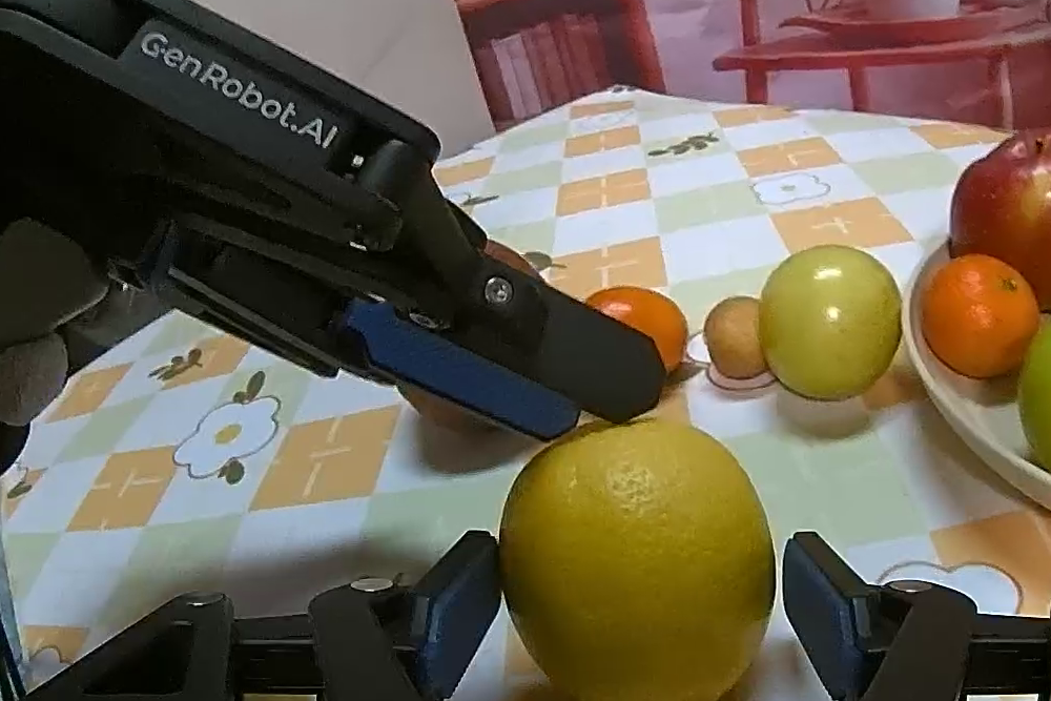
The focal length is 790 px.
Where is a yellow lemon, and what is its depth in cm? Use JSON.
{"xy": [635, 539], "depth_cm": 11.7}
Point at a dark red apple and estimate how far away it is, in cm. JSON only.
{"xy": [1049, 202], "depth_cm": 21.2}
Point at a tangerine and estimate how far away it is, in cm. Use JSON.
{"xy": [980, 311], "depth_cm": 21.0}
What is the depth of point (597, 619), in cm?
11.7
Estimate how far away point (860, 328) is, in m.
0.218
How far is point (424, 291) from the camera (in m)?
0.126
